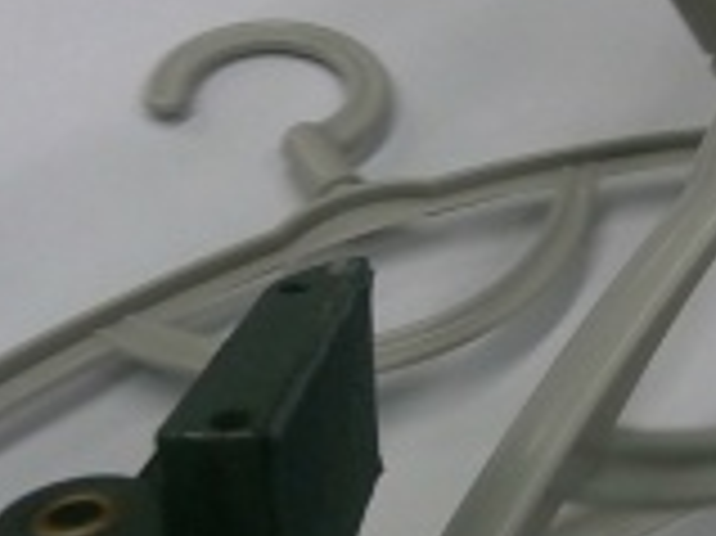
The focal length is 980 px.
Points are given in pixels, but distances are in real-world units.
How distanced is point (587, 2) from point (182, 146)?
141mm

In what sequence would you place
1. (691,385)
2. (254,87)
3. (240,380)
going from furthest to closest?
(254,87) → (691,385) → (240,380)

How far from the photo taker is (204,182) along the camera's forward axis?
0.264 meters

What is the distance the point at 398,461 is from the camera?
210mm

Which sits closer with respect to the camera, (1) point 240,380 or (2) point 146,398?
(1) point 240,380

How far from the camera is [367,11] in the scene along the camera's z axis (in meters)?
0.313

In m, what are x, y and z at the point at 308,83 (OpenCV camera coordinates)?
(-0.013, -0.053, 0.290)

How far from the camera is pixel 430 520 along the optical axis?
201 millimetres

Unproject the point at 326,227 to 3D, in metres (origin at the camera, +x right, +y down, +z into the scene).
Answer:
(-0.007, -0.010, 0.244)

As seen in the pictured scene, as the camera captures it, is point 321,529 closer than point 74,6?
Yes

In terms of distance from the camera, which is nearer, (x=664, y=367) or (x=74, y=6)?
(x=664, y=367)

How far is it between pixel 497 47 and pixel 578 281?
0.309 ft

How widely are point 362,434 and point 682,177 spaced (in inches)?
7.74

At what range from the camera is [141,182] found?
0.866 feet

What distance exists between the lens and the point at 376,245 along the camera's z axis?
249 mm

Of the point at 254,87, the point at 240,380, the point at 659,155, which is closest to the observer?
the point at 240,380

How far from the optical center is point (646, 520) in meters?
0.197

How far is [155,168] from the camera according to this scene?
0.876 ft

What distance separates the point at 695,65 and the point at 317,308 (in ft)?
0.794

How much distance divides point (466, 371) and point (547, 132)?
0.086 metres

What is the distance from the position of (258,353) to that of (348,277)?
17 mm

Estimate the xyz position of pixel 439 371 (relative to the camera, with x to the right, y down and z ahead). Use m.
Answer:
(0.019, 0.024, 0.226)

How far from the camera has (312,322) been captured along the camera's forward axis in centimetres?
9.0
